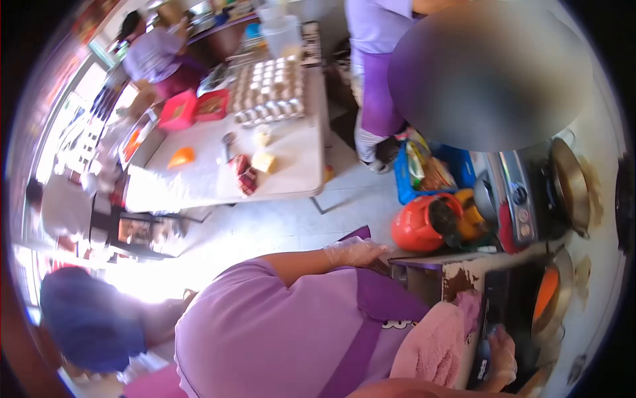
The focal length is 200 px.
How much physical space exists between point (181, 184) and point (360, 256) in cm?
82.7

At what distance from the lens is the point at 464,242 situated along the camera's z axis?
3.046 ft

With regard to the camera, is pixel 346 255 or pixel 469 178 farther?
pixel 469 178

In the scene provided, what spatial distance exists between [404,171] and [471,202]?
19.87 inches

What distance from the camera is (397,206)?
1414 millimetres

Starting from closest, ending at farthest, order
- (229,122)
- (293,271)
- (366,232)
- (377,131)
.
1. (293,271)
2. (366,232)
3. (229,122)
4. (377,131)

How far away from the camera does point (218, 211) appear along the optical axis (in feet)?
4.994

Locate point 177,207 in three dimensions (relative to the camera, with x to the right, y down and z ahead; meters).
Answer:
(-0.645, 0.016, 0.739)

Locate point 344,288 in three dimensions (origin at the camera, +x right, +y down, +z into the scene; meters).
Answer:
(0.029, 0.105, 0.238)

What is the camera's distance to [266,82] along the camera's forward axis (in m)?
0.649

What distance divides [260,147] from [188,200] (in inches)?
15.65

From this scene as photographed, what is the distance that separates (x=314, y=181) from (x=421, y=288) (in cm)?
66.8

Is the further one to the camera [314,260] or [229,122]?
[229,122]

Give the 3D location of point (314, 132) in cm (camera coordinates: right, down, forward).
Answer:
(-2.8, -27.1, 73.3)

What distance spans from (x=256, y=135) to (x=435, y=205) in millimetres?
791

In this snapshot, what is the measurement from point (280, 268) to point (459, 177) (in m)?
1.252

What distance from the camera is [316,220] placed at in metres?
1.349

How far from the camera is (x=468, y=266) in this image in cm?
49.4

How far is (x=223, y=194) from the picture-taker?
0.698 m

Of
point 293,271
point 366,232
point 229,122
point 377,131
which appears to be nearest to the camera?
point 293,271

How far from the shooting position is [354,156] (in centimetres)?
146.7

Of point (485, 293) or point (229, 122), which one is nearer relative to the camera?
point (485, 293)

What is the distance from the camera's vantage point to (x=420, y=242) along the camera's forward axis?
3.044 ft
